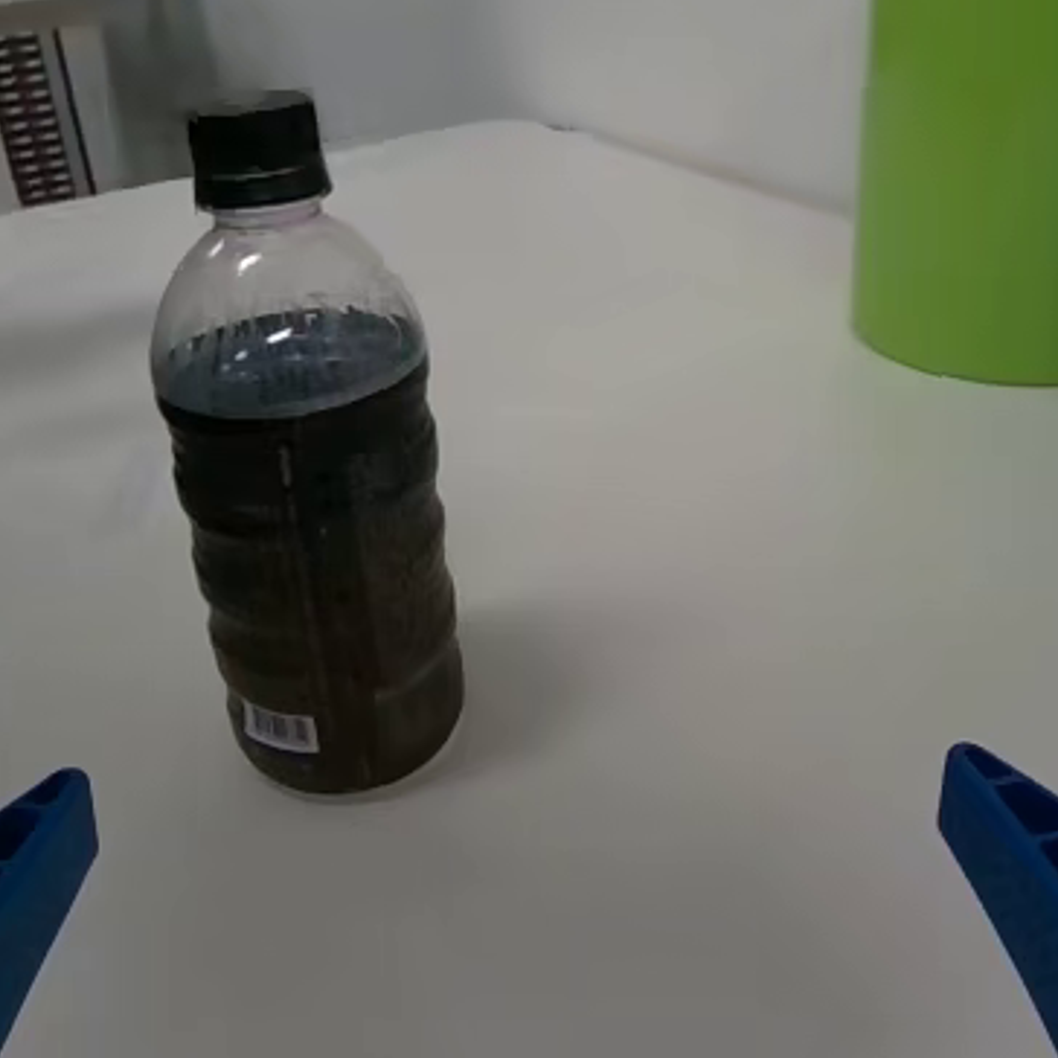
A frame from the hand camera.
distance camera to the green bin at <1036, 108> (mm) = 450
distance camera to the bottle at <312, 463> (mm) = 269
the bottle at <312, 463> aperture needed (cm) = 6
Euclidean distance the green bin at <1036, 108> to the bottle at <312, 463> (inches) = 14
